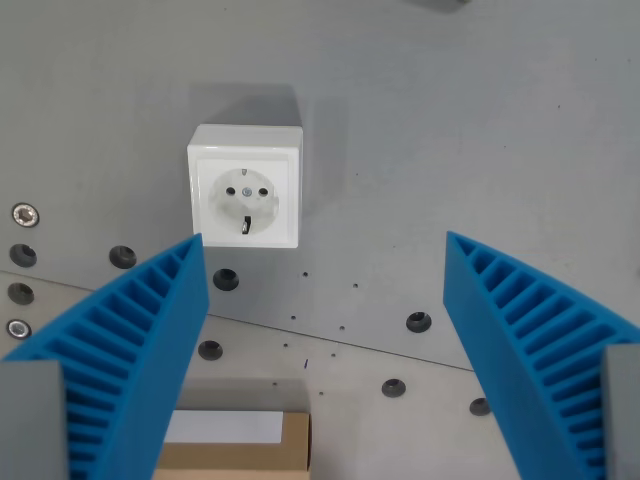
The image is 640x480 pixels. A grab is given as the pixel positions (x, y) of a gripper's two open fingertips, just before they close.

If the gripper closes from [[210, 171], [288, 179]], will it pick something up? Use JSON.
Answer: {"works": false, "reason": "too_narrow"}

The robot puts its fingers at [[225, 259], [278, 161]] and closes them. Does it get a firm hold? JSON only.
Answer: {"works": false, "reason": "finger_hits_object"}

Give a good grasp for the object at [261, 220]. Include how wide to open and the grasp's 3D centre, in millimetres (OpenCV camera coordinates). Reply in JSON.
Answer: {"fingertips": [[181, 180], [318, 183]], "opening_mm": 82, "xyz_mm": [-44, -39, 365]}

